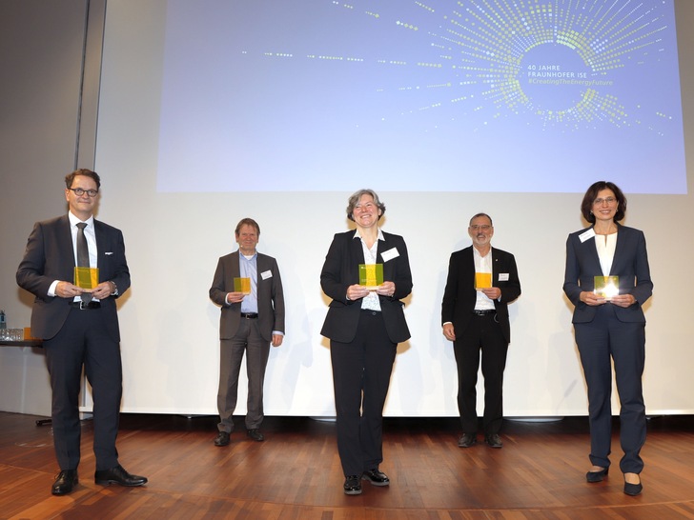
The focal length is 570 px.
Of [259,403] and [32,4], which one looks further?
[32,4]

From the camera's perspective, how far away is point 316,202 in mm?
4906

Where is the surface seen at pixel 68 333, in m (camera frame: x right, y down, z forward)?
(-1.44, 0.38, 2.93)

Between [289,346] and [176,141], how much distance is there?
6.68ft

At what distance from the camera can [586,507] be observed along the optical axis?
2.65 meters

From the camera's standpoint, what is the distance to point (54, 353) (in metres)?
2.92

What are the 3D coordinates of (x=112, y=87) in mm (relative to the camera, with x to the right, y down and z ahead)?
(-2093, -1547, 5082)

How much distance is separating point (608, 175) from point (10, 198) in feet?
17.7

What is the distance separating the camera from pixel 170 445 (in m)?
4.11

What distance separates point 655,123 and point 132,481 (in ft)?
15.6

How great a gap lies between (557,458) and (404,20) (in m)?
3.67

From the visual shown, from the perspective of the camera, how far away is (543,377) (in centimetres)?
479

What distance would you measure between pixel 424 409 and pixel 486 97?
2693mm

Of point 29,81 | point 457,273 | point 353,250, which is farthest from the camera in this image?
point 29,81

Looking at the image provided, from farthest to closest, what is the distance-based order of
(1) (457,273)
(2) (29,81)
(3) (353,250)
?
(2) (29,81)
(1) (457,273)
(3) (353,250)

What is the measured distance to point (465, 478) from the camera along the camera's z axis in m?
3.19

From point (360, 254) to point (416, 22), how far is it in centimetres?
273

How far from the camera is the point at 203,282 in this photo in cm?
493

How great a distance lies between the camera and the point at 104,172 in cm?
505

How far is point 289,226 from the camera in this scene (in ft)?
16.2

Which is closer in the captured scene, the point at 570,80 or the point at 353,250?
the point at 353,250

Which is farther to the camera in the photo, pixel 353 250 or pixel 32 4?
pixel 32 4

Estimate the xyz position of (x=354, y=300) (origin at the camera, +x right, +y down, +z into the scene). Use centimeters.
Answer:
(4, 21, 295)
